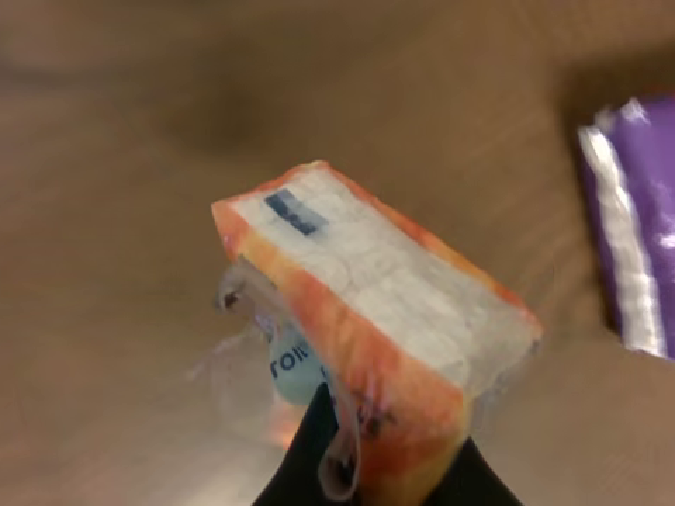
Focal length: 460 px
<question>Work out how far the spot at 603,218 is from the camera's viewpoint.
[a] 51 centimetres [b] 24 centimetres [c] 11 centimetres</question>
<answer>b</answer>
<question>Of the spot at 18,93 and the spot at 504,194, which sits deeper in the scene?
[a] the spot at 18,93 [b] the spot at 504,194</question>
<answer>b</answer>
<question>which one closer to camera, the spot at 97,193 or the spot at 537,173?
[a] the spot at 537,173 [b] the spot at 97,193</question>
<answer>b</answer>
<question>Please verify whether the lens is less than 50 centimetres from the spot at 23,253.
[a] No [b] Yes</question>
<answer>b</answer>
<question>what is distance of the spot at 210,266 to the camera
[a] 23 centimetres [b] 14 centimetres [c] 9 centimetres [d] 37 centimetres</question>
<answer>a</answer>
